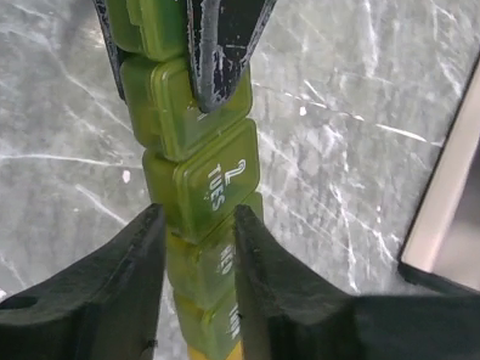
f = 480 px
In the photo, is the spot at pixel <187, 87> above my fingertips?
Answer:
Yes.
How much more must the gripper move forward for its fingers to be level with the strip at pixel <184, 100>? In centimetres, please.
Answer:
1.2 centimetres.
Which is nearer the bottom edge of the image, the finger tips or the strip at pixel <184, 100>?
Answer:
The finger tips.
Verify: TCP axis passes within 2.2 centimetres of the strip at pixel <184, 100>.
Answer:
No.
